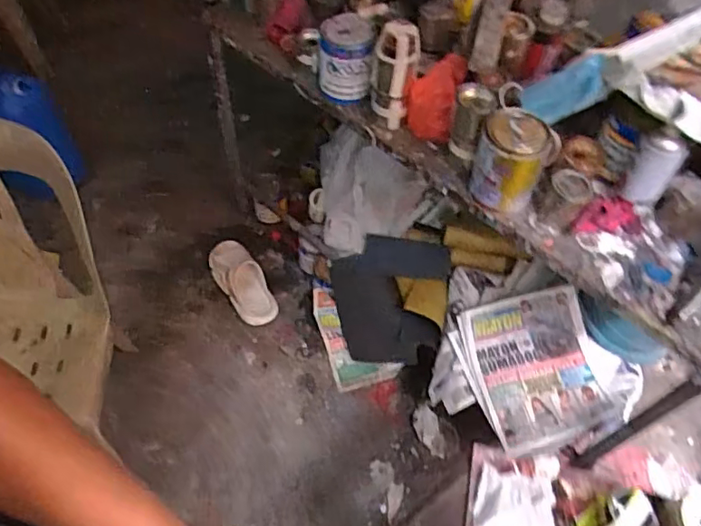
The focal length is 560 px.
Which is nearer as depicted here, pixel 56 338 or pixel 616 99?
pixel 616 99

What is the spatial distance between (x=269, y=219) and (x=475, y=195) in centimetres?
97.8

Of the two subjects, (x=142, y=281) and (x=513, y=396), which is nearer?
(x=513, y=396)

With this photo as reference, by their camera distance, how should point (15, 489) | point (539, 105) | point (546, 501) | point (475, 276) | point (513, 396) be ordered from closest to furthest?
point (15, 489), point (546, 501), point (539, 105), point (513, 396), point (475, 276)

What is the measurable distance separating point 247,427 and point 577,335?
85.2 cm

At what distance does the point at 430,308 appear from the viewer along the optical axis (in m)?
1.360

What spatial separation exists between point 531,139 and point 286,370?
3.137 feet

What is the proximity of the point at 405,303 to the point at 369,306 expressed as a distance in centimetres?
15.4

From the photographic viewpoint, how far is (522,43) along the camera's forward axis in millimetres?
1028

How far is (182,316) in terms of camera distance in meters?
1.595

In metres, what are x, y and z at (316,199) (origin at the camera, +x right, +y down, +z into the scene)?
(-0.101, -0.191, 1.651)

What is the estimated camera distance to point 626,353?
1341 mm

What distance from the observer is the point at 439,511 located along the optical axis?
1.316 m

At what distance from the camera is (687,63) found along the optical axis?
958 millimetres

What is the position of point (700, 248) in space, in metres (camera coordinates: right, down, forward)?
(0.574, -0.024, 0.920)

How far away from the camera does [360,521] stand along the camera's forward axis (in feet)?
4.482

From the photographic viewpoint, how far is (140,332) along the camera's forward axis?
1.561 metres

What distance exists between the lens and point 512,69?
105.8cm

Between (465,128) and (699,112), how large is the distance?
1.126 ft

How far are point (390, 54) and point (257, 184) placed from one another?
0.906 m

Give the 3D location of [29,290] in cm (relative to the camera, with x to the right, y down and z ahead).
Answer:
(-65.1, 5.4, 114.7)

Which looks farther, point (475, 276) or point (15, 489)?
point (475, 276)

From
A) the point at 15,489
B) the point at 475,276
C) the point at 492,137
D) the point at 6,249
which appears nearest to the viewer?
the point at 15,489
